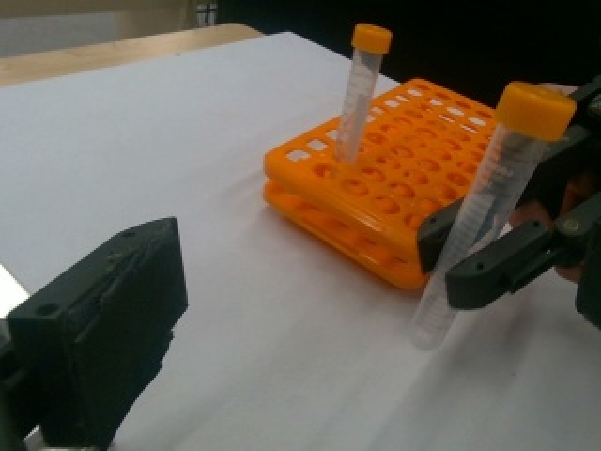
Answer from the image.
The orange-capped tube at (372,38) stays where it is. Does the orange cap at (536,109) need to be moved left or right to reach it?
[1] right
[2] left
Answer: [2] left
Left or right: which way does the orange cap at (536,109) travel to reach the orange rack at (361,203) in this shot?
[1] right
[2] left
Answer: [2] left
To be at the orange cap at (536,109), must the orange rack at (361,203) go farther from the camera or closer to it?
[1] closer
[2] farther
Answer: [1] closer
Is the orange cap at (536,109) too wide for fingers limited to a 0.0089 metres opening?
[1] No
[2] Yes
Answer: [2] Yes
In terms of distance from the camera, is the orange-capped tube closer or farther than the orange cap at (536,109)?
[1] farther
[2] closer
Answer: [1] farther
To place the orange cap at (536,109) at the orange-capped tube, would a person move it down or up in the picture?
[1] up
[2] down
Answer: [1] up
Where is the orange rack at (361,203) vertically in the frame compared to the orange-capped tube, up or down?
[1] up
[2] down
Answer: [2] down
